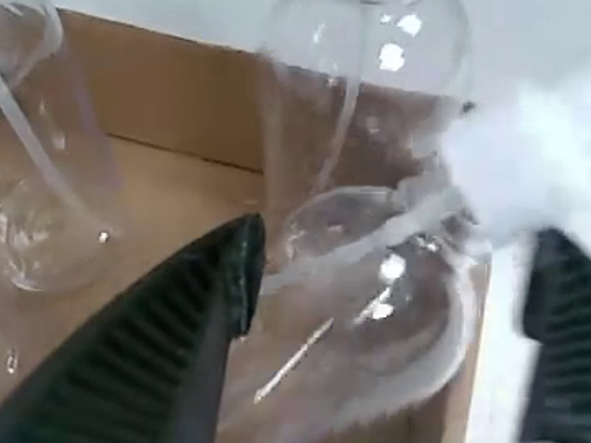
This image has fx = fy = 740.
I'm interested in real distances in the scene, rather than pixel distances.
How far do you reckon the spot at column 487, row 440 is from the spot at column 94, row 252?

My estimate is 117 millimetres.

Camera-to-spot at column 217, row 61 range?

About 188 millimetres.

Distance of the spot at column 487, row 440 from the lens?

The depth is 193 millimetres.

